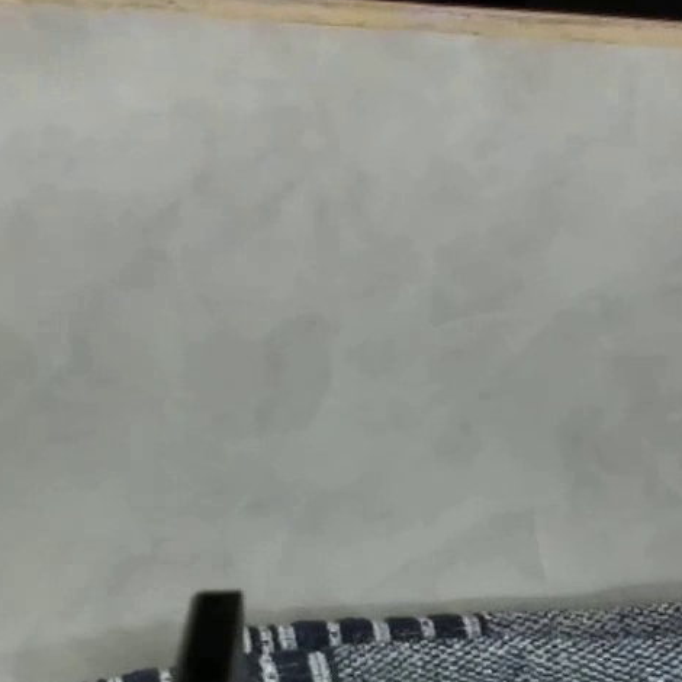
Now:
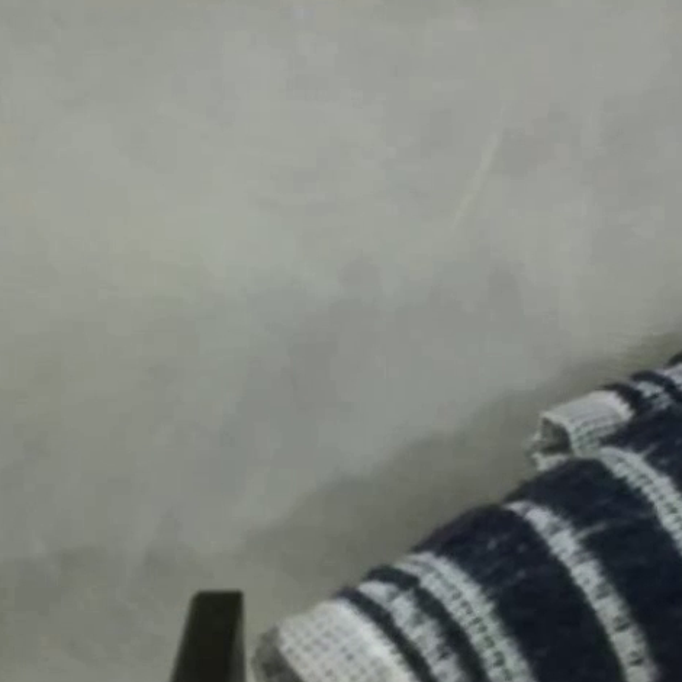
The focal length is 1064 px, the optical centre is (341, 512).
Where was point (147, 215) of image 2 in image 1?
[71, 498]
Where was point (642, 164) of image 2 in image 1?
[321, 526]
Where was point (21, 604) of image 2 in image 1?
out of view
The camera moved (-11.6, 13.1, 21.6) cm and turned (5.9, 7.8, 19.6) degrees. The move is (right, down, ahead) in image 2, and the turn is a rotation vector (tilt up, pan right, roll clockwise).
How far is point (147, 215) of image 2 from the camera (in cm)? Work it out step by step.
Match in image 1: (71, 498)
Lens distortion: small
Without the rotation = (71, 498) rotated by (-5.9, -7.8, -19.6) degrees = (-59, 730)
Shift in y = 730 − 215 = 515 px
Pixels from centre = 730 − 512 = 218 px
Depth = (focal length × move down − pixels from centre × move ahead) ÷ shift = (1064 × 13.1 − 218 × 21.6) ÷ 515 = (13938.4 − 4708.8) ÷ 515 = 9229.6 ÷ 515 = 17.9 cm
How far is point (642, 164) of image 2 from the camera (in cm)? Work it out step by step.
Match in image 1: (321, 526)
Lens distortion: small
Without the rotation = (321, 526) rotated by (-5.9, -7.8, -19.6) degrees = (202, 666)
Shift in y = 666 − 164 = 502 px
Pixels from centre = 666 − 512 = 154 px
Depth = (focal length × move down − pixels from centre × move ahead) ÷ shift = (1064 × 13.1 − 154 × 21.6) ÷ 502 = (13938.4 − 3326.4) ÷ 502 = 10612 ÷ 502 = 21.1 cm
